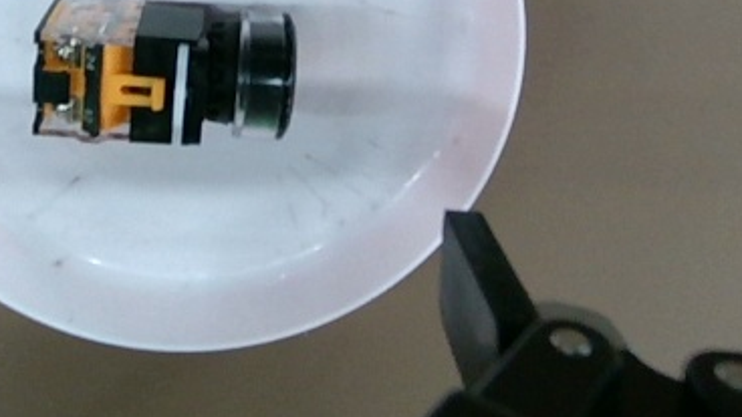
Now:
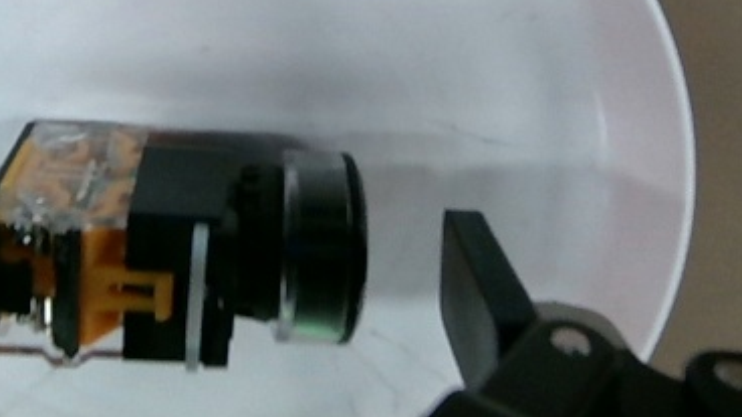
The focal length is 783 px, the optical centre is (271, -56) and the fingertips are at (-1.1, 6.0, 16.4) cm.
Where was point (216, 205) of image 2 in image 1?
[194, 33]
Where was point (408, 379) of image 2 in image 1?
[330, 192]
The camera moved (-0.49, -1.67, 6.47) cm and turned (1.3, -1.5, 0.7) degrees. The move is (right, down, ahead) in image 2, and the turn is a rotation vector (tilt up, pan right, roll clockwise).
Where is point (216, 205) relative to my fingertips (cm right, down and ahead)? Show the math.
Match in image 1: (194, 33)
Lens distortion: small
With the camera's turn undone = (194, 33) rotated by (-1.3, 1.5, -0.7) degrees = (216, 52)
Parallax in y = 52 - 205 = -153 px
Pixels from centre = 52 - (-56) = 108 px
Depth = (focal length · move down - pixels from centre · move ahead) / parallax = (783 · (-1.67) - 108 · 6.47) / (-153) = (-1307.61 - 698.76) / (-153) = -2006.37 / (-153) = 13.1 cm
Right of the camera = (x - centre x) · depth / focal length = (216 - 271) · 13.1 / 783 = -0.9 cm
Down from the camera = (y - centre y) · depth / focal length = (205 - (-56)) · 13.1 / 783 = 4.4 cm
From the fingertips = (right, down, depth) - fingertips = (-0.9, 4.4, 13.1) - (-1.1, 6.0, 16.4) = (0.2, -1.6, -3.3) cm
Between the fingers? no
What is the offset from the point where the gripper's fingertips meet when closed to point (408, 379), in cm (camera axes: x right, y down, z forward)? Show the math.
Match in image 1: (330, 192)
Lens distortion: small
With the camera's turn undone = (330, 192) rotated by (-1.3, 1.5, -0.7) degrees = (354, 211)
Parallax in y = 211 - 379 = -168 px
Pixels from centre = 211 - (-56) = 267 px
Depth = (focal length · move down - pixels from centre · move ahead) / parallax = (783 · (-1.67) - 267 · 6.47) / (-168) = (-1307.61 - 1727.49) / (-168) = -3035.1 / (-168) = 18.1 cm
Right of the camera = (x - centre x) · depth / focal length = (408 - 271) · 18.1 / 783 = 3.2 cm
Down from the camera = (y - centre y) · depth / focal length = (379 - (-56)) · 18.1 / 783 = 10.1 cm
From the fingertips = (right, down, depth) - fingertips = (3.2, 10.1, 18.1) - (-1.1, 6.0, 16.4) = (4.3, 4.1, 1.7) cm
Between the fingers? no
